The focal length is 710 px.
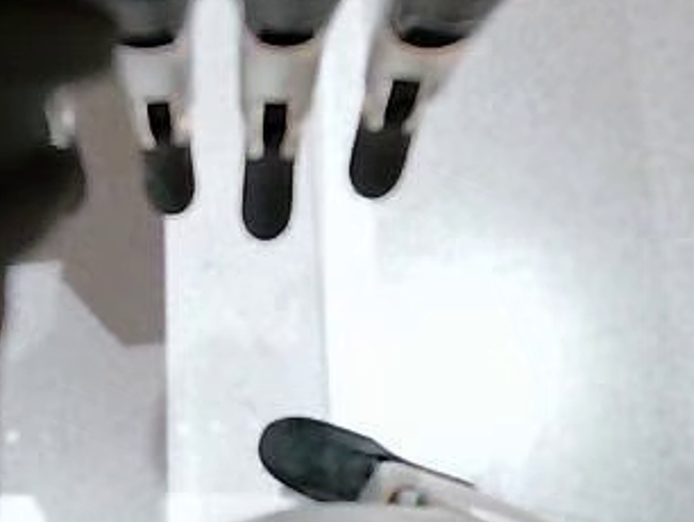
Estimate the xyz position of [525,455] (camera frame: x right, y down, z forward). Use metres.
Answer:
(0.148, 0.167, 0.648)

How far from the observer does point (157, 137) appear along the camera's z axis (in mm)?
168

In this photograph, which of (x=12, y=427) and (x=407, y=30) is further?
(x=12, y=427)

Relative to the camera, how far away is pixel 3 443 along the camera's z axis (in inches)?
27.24

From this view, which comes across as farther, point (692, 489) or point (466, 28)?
point (692, 489)

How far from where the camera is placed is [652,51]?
74.9 cm

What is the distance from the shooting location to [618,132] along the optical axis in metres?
0.73

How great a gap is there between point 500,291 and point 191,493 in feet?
1.09

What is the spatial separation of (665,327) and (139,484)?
479 millimetres

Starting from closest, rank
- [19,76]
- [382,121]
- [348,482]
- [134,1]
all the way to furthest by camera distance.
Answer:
1. [19,76]
2. [134,1]
3. [382,121]
4. [348,482]

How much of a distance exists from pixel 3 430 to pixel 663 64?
71.1 cm

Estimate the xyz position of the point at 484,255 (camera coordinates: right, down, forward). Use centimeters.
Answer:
(11.7, -0.2, 70.1)

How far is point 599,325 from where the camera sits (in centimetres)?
67.9

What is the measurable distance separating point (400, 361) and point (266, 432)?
0.14 m

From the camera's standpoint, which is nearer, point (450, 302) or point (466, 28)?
point (466, 28)

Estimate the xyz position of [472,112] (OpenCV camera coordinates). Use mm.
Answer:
(108, -132, 744)

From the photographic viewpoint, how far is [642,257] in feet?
2.28

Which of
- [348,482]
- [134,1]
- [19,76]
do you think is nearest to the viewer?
[19,76]

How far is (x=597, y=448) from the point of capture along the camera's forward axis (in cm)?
65.0

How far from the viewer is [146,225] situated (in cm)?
73.2

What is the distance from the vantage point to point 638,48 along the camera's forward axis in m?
0.75

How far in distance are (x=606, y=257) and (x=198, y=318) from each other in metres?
0.36

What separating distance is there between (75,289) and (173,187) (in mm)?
592
